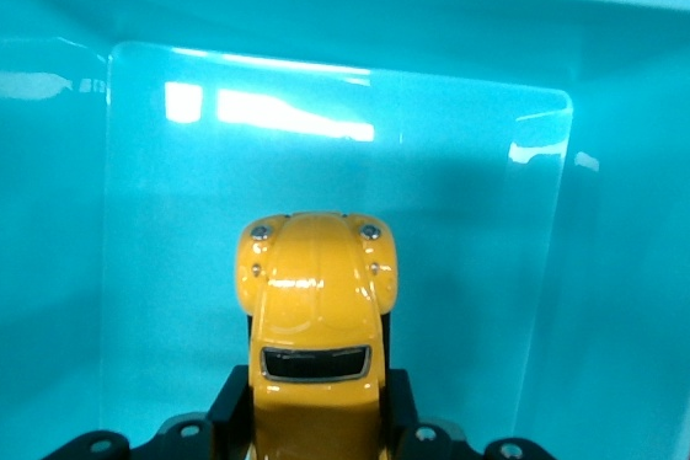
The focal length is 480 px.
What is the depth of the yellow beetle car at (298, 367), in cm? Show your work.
Physical size ≈ 3.9 cm
Opposite edges: (249, 367), (386, 367)
Apparent size = 386 - 249 = 137 px
Depth = focal length · physical size / apparent size = 480 · 3.9 / 137 = 13.7 cm
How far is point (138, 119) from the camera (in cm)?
22.1
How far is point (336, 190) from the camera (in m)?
0.229
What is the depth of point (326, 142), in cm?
22.4
